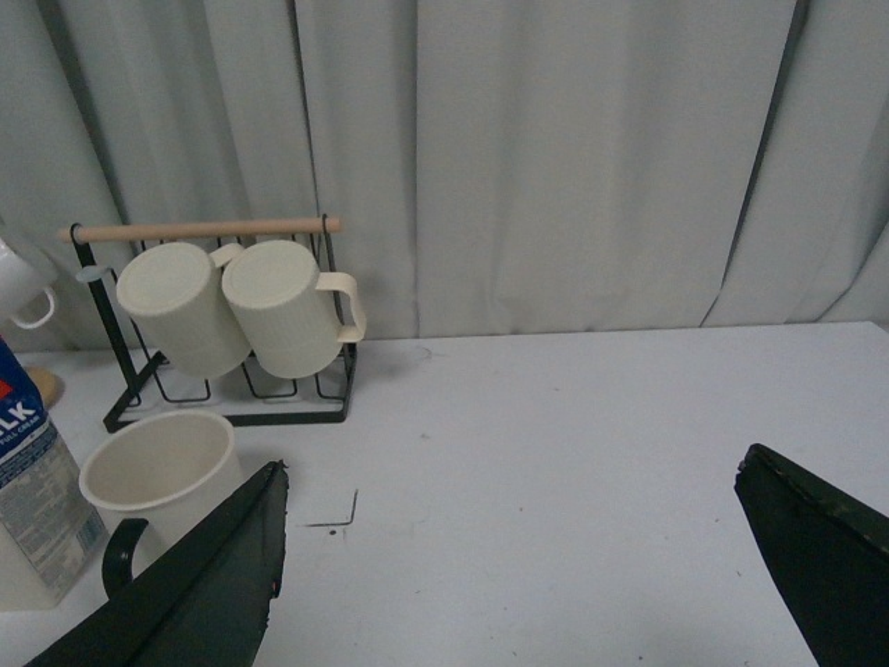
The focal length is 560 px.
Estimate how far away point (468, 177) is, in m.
0.520
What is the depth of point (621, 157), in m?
0.517
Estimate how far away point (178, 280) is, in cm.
42.7
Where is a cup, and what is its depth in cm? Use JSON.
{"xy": [275, 288], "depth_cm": 42.5}
